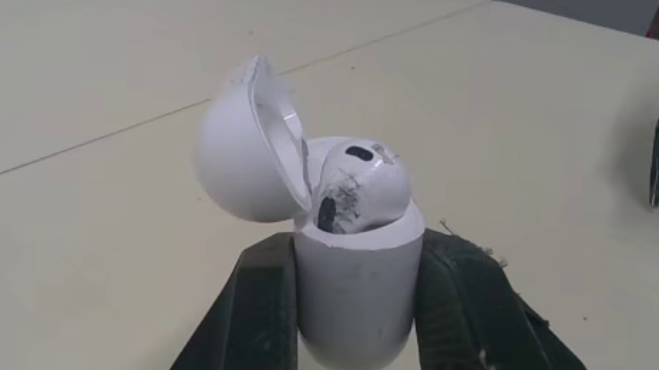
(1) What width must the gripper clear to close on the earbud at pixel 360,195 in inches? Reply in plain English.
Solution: It measures about 0.5 inches.
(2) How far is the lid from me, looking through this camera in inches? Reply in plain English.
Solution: Somewhere near 3.0 inches.
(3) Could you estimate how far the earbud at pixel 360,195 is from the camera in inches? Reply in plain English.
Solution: The earbud at pixel 360,195 sits about 3.2 inches away.
